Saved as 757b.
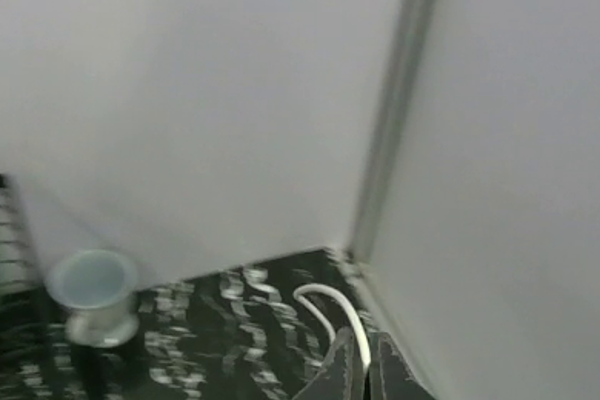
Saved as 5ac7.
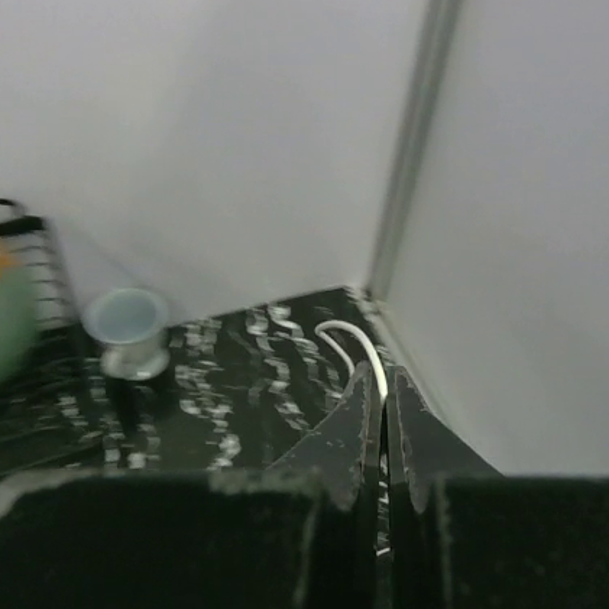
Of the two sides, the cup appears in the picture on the left.
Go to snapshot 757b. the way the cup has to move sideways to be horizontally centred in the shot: right.
